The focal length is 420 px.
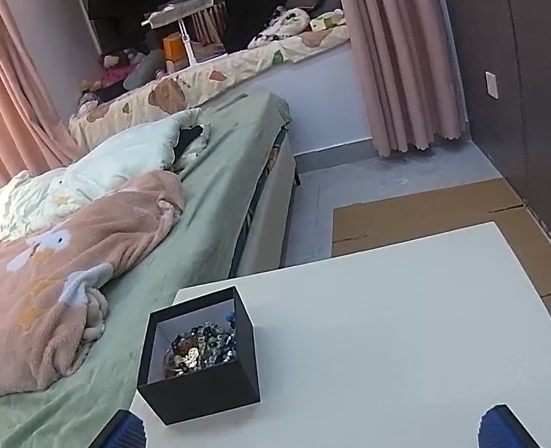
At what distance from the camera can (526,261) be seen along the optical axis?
1.042 m

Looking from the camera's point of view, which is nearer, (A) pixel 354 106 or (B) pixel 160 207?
(B) pixel 160 207

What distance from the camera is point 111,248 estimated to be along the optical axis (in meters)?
0.731

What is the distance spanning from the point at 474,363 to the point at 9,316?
63.6 cm

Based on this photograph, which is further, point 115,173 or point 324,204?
point 324,204

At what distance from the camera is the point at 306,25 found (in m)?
1.884

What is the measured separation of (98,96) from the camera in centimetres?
240.1

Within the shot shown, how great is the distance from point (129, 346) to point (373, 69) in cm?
152.4

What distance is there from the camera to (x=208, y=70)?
1.918 meters

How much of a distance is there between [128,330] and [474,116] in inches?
66.57

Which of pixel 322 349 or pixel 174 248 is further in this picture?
pixel 174 248

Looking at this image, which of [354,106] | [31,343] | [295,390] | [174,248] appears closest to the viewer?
[295,390]

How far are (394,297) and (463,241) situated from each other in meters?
0.126

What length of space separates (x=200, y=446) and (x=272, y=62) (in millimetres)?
1784

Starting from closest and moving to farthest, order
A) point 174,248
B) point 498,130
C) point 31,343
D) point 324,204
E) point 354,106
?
point 31,343 → point 174,248 → point 498,130 → point 324,204 → point 354,106

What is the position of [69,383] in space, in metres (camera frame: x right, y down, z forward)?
(-0.288, 0.206, 0.501)

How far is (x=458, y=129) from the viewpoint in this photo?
1.765m

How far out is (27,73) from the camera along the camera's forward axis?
6.285ft

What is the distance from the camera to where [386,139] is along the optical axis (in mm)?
1813

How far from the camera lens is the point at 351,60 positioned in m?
1.818

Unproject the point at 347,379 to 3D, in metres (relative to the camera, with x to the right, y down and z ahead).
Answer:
(0.065, 0.142, 0.367)

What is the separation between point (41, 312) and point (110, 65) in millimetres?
2565

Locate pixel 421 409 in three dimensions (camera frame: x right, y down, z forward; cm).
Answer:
(12.0, 15.0, 31.0)
